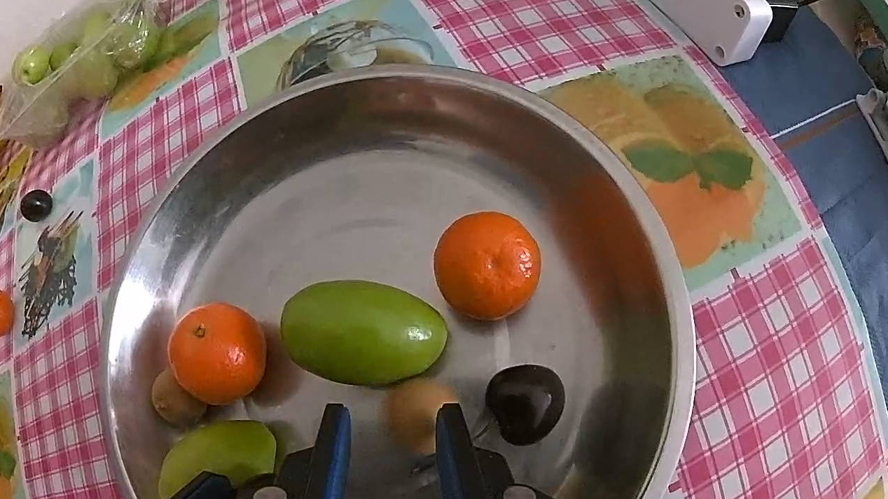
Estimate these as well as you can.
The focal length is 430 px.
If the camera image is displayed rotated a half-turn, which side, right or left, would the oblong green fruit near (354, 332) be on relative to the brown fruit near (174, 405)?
Left.
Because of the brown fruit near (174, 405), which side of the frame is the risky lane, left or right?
Left.
